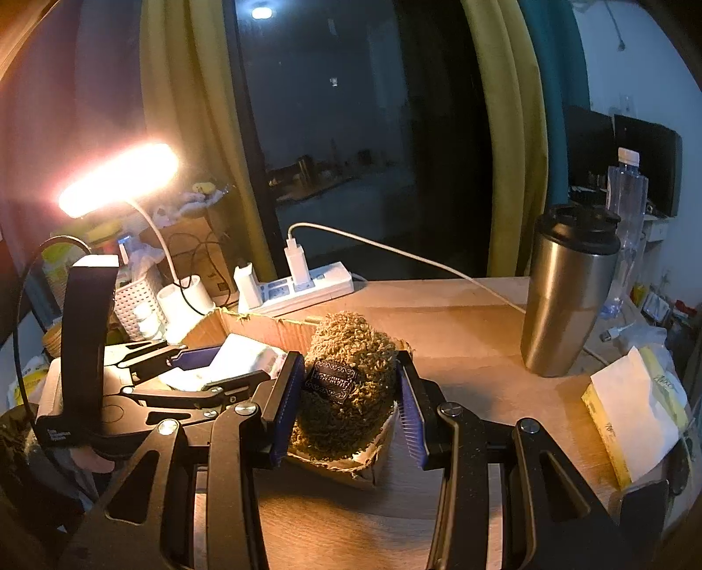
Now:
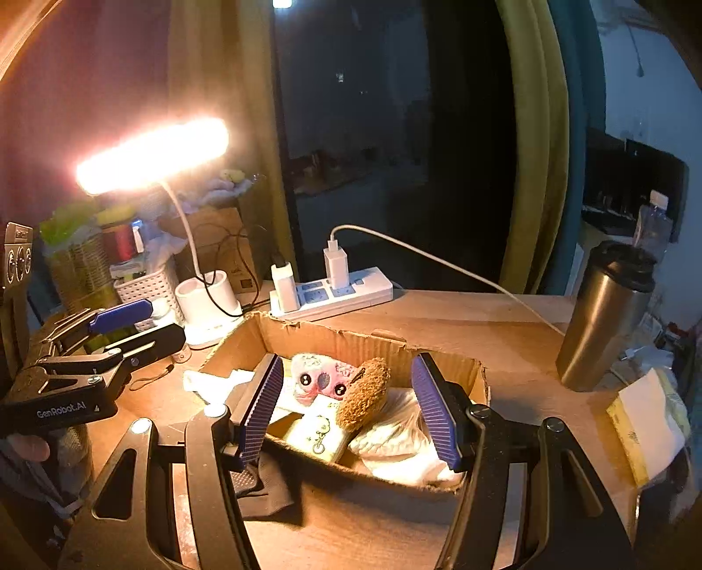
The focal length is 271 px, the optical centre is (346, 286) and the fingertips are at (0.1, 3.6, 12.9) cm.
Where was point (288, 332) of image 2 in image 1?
[242, 324]
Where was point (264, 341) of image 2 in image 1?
[226, 334]
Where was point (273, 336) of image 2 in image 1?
[232, 329]
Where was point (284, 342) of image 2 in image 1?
[241, 334]
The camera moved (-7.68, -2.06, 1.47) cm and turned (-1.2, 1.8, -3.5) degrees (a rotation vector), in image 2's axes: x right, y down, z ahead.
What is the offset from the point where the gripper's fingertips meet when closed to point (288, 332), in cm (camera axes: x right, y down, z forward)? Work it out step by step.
Match in image 1: (242, 324)
Lens distortion: too large to triangulate
Estimated depth ~ 30.5 cm
Right of the camera ~ -6.7 cm
Down from the camera ~ 5.2 cm
Offset = (right, down, depth) - fingertips = (-6.7, 5.2, 30.5) - (0.1, 3.6, 12.9) = (-6.8, 1.6, 17.6) cm
Between the fingers? no
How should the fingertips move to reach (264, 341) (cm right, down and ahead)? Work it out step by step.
Match in image 1: (226, 334)
Lens distortion: too large to triangulate
Estimated depth ~ 33.0 cm
Right of the camera ~ -10.5 cm
Down from the camera ~ 7.0 cm
Offset = (right, down, depth) - fingertips = (-10.5, 7.0, 33.0) - (0.1, 3.6, 12.9) = (-10.6, 3.4, 20.1) cm
Between the fingers? no
